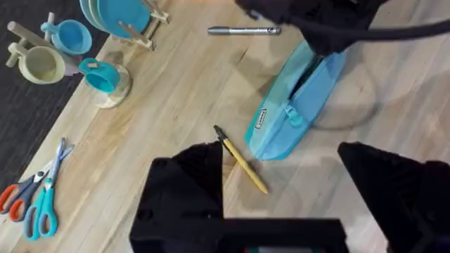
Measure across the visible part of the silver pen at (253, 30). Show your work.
Actual size ≈ 14.2 cm
Endpoints: (207, 30), (280, 30)
Size in the image = 280 − 207 = 73 px
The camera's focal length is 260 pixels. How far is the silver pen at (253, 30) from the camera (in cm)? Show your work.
Distance from the camera = focal length × actual size ÷ size in the image = 260 × 14.2 ÷ 73 = 50.6 cm
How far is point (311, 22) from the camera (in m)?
0.25
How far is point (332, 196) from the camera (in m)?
0.39
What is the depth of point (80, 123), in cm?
55.3
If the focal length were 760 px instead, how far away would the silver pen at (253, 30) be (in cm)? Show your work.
Distance from the camera = focal length × actual size ÷ size in the image = 760 × 14.2 ÷ 73 = 147.8 cm
